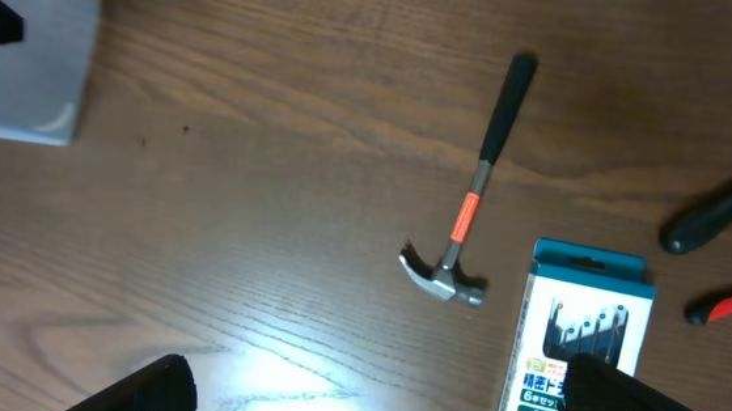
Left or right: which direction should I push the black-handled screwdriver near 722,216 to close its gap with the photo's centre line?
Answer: Left
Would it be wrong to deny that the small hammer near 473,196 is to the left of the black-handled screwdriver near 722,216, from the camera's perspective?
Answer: Yes
